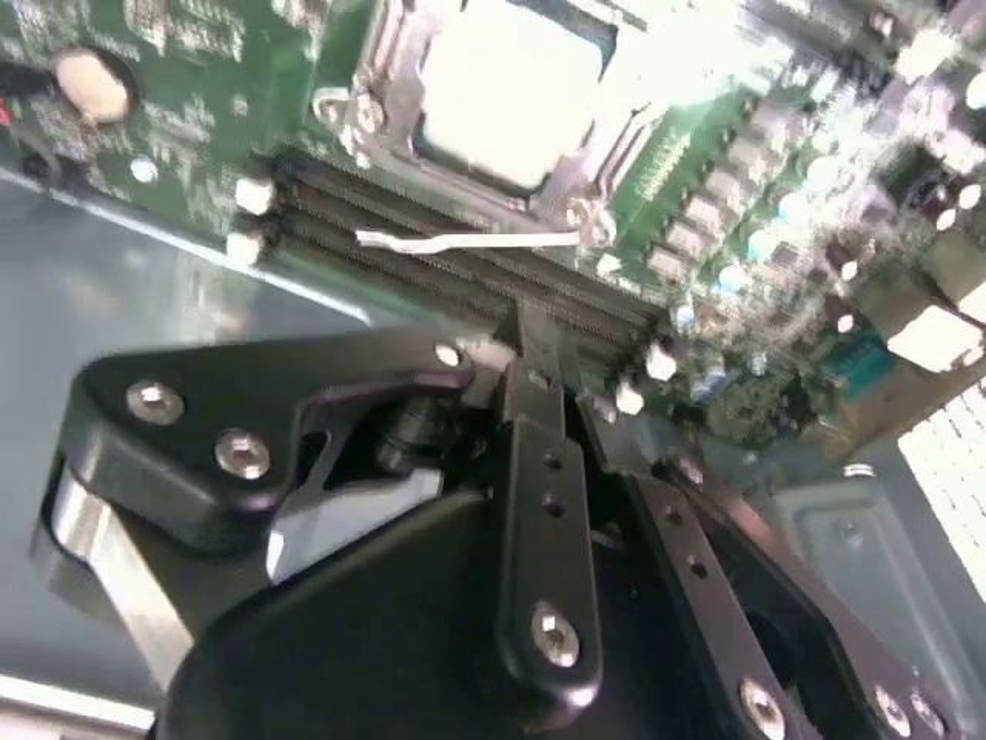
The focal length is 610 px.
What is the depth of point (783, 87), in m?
0.17
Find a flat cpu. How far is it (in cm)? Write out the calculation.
Pixel: (509, 77)
Edges: (431, 57), (587, 126)
Apparent span = √((587 - 431)² + (126 - 57)²) = 171 px
True span ≈ 4.8 cm
Distance from the camera = focal length · true span / apparent span = 610 · 4.8 / 171 = 17.1 cm
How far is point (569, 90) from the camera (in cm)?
17.0
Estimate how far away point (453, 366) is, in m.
0.11
